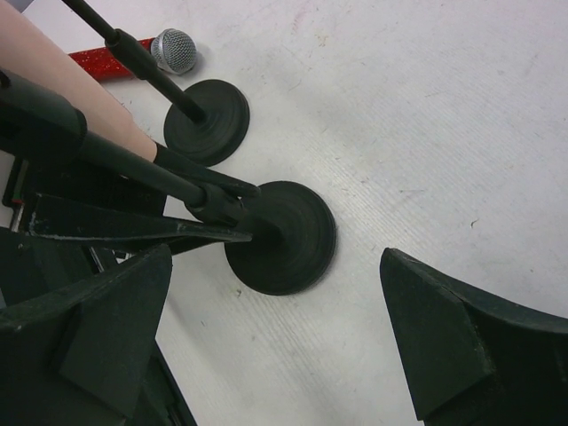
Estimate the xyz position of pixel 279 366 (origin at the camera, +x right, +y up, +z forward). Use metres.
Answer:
(-0.003, -0.142, 0.318)

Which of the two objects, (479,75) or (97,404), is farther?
(479,75)

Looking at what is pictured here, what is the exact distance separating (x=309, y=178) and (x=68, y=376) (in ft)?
0.972

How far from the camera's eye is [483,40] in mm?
331

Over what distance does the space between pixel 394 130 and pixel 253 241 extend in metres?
0.174

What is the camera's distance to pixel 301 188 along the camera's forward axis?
0.340m

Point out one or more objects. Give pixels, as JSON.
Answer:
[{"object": "red microphone", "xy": [113, 62]}]

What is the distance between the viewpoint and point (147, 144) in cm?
18.4

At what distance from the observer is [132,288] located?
0.363ft

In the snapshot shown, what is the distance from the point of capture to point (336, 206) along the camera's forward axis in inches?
13.33

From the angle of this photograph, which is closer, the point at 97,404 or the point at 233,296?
the point at 97,404

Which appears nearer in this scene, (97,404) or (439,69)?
(97,404)

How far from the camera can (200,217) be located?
0.699 ft

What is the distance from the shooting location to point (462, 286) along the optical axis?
0.326ft

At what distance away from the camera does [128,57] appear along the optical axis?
291 mm

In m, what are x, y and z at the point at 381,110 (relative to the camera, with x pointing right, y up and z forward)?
(0.099, 0.101, 0.348)

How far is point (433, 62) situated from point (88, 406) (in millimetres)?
379

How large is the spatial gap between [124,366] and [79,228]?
0.106 metres
